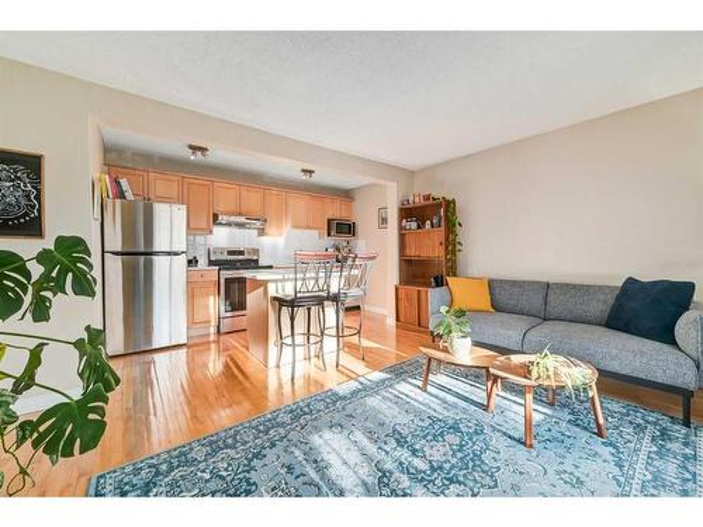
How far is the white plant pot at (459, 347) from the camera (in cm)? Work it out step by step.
Edge pixels: (460, 336), (460, 359)
Real size ≈ 16.1 cm
Size in the image = 359 - 336 = 23 px
Focal length ≈ 300 px
Distance = focal length × real size / size in the image = 300 × 16.1 / 23 = 210.0 cm
